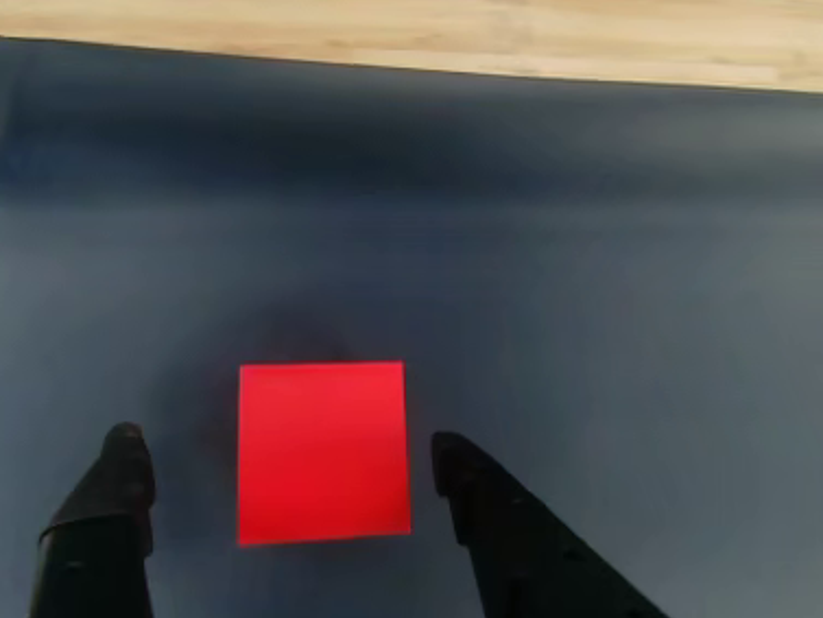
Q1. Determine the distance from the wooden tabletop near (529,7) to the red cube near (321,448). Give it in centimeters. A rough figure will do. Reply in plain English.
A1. A straight line from the wooden tabletop near (529,7) to the red cube near (321,448) would be 123 cm long.

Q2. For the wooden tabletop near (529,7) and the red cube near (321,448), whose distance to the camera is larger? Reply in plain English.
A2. For the wooden tabletop near (529,7) versus the red cube near (321,448), the deeper object is the wooden tabletop.

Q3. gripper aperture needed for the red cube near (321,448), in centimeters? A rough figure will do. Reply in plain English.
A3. To grasp the red cube near (321,448), the gripper must open about 3 cm.

